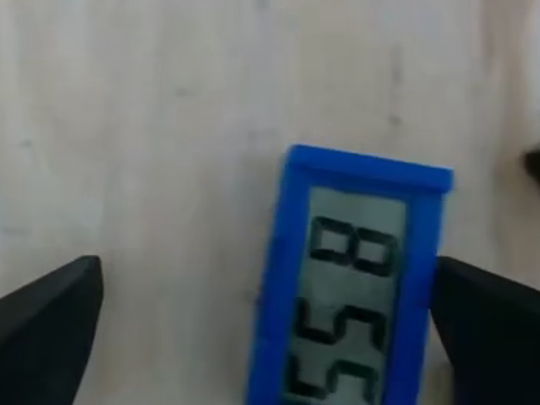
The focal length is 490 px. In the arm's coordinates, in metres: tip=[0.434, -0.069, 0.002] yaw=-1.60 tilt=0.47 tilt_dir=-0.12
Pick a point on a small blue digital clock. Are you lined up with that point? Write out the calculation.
Small blue digital clock: at (350, 306)
Where the gripper would land: (263, 272)
Error right in the image ≈ 0.018 m
Error up in the image ≈ -0.007 m
Image right, in the arm's axes = (cos(yaw), sin(yaw)) = (cos(-1.60), sin(-1.60)) = (-0.029, -1.000)
Image up, in the arm's axes = (-sin(yaw), cos(yaw)) = (1.000, -0.029)
Move = error right × image right + error up × image up = 0.018 × (-0.029, -1.000) + (-0.007) × (1.000, -0.029) = (-0.008, -0.018) m
Target = tip + move = (0.434, -0.069) + (-0.008, -0.018) = (0.426, -0.087) m
Distance to move = √((-0.008)² + (-0.018)²) = 0.01970 m
Lined up (within 0.02 m)? 0.01970 < 0.02, so yes
